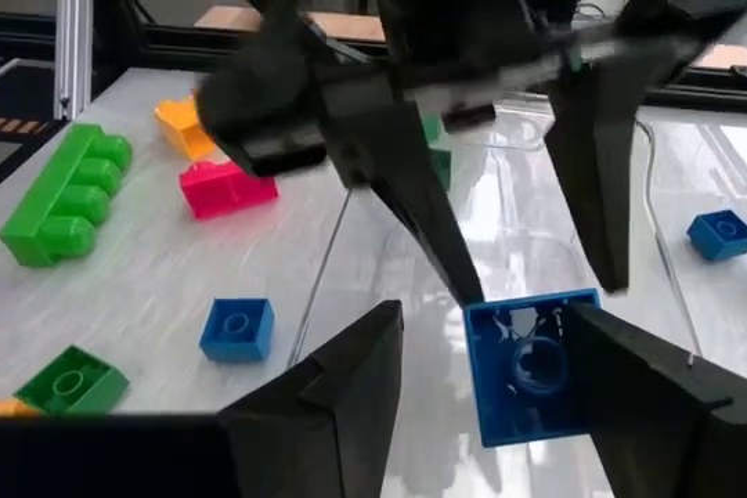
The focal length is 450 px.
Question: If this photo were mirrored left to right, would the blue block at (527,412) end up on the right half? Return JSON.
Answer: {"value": "no"}

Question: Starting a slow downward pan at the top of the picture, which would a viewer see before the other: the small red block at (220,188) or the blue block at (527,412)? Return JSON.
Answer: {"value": "the small red block"}

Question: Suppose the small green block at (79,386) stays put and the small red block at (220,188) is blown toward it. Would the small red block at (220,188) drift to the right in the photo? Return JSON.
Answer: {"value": "no"}

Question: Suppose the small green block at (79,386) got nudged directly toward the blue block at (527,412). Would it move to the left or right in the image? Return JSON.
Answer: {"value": "right"}

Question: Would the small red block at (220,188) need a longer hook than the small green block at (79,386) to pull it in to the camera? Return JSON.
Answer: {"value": "yes"}

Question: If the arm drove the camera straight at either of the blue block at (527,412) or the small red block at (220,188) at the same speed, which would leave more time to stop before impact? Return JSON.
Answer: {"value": "the small red block"}

